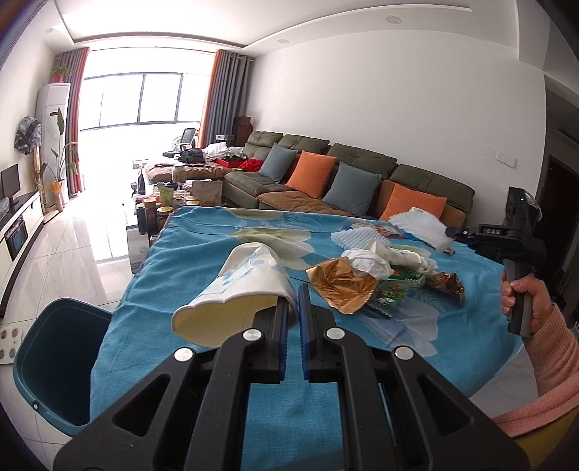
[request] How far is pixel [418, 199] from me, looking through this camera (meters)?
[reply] 1.283 m
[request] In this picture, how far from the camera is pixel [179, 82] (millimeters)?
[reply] 3503 mm
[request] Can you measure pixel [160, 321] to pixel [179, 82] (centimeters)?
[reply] 522.4 cm
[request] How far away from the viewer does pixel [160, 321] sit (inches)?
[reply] 7.2 in
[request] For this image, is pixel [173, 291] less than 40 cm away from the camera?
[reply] yes
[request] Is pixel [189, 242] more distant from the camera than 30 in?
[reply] no
